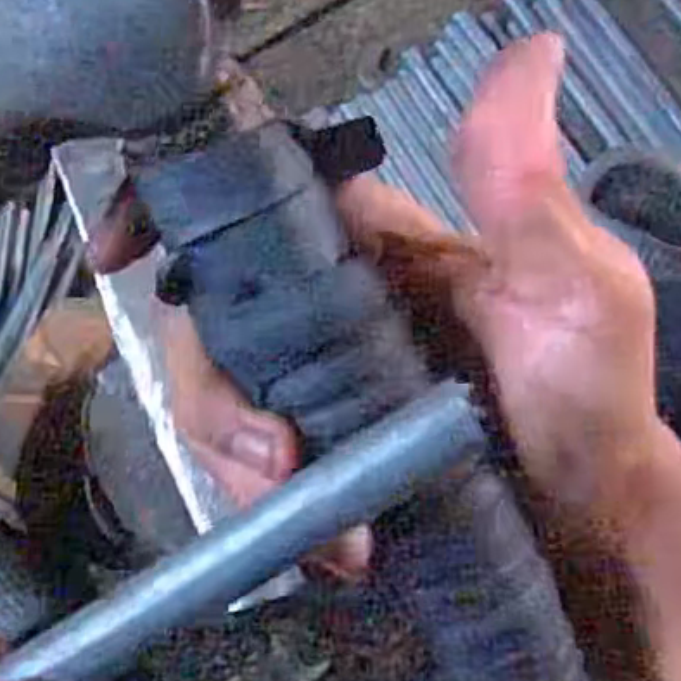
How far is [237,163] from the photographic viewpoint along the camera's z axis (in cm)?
20.2

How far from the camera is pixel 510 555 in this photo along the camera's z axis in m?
0.236

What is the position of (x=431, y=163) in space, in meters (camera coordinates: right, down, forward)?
(0.078, -0.154, 0.886)

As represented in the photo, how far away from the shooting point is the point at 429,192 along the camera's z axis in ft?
2.839

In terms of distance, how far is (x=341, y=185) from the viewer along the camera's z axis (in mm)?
246

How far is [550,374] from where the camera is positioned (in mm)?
225

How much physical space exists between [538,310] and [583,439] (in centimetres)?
3.2

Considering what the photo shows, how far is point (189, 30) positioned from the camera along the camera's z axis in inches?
7.36

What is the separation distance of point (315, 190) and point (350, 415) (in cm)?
4.7

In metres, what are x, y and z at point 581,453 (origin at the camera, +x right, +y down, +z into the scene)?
(0.053, 0.025, 0.233)

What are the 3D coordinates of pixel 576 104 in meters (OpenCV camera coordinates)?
(0.224, -0.226, 0.982)

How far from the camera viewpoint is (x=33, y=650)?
21.5cm

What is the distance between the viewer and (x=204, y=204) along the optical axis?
0.666ft

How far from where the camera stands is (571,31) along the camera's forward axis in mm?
1011
